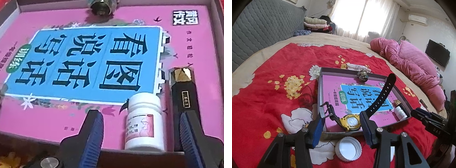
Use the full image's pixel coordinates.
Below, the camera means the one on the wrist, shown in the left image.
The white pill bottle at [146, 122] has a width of 2.8 centimetres.
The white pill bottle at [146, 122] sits 16.2 centimetres from the camera.
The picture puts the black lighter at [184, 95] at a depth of 18.1 centimetres.
